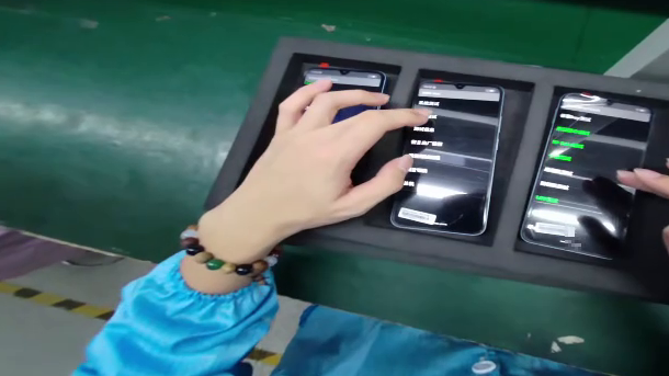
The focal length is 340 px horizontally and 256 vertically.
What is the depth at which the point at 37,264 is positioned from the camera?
5.113ft

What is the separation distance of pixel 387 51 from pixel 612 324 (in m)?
0.405

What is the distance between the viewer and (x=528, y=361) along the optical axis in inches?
11.95

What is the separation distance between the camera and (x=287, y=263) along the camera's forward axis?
391 mm

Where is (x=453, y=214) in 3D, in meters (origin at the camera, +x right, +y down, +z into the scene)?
(0.098, 0.029, 0.270)

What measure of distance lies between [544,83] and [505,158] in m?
0.090

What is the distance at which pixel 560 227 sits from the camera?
237 mm

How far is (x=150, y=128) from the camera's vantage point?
1.578ft

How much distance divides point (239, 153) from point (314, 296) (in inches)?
8.22

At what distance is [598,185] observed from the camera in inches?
9.84

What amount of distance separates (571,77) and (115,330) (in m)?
0.434

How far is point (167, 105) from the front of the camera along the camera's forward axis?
47.9 centimetres

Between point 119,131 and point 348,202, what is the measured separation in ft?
1.242

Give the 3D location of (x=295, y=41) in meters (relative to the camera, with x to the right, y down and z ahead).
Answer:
(-0.034, -0.179, 0.319)

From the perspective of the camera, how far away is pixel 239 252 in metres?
0.270

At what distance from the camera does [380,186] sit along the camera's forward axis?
0.238m

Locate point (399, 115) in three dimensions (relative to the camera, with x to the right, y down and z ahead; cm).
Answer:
(4.4, -6.6, 22.5)
